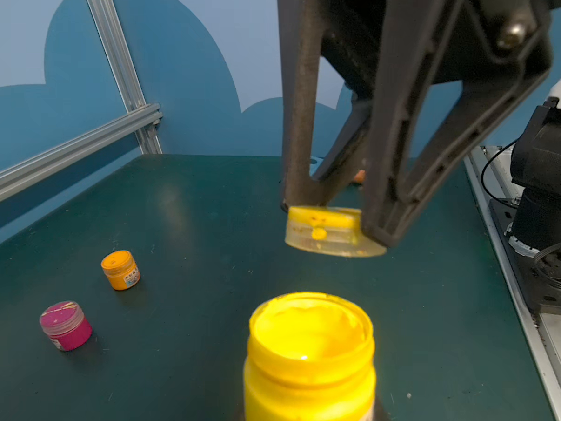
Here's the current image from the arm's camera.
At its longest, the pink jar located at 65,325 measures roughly 4.3 centimetres.
